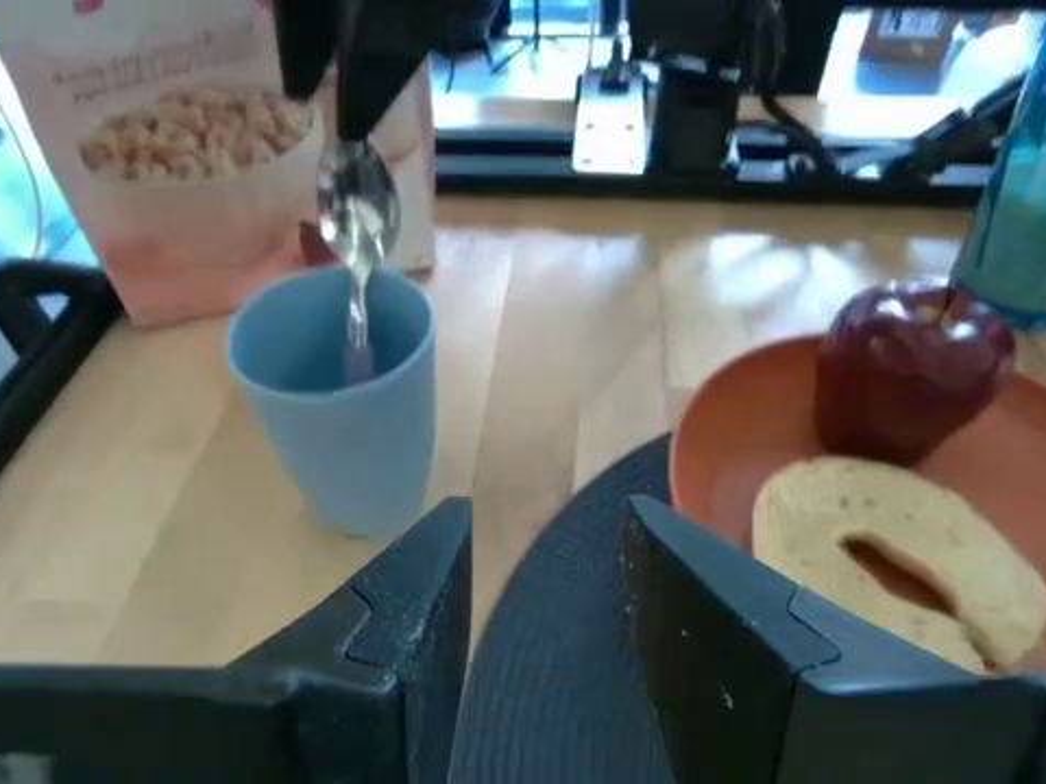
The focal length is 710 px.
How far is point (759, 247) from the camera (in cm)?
45.6
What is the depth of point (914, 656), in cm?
6.1
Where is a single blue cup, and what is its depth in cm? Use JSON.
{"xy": [332, 425], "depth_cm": 24.9}
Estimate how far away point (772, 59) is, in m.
0.437
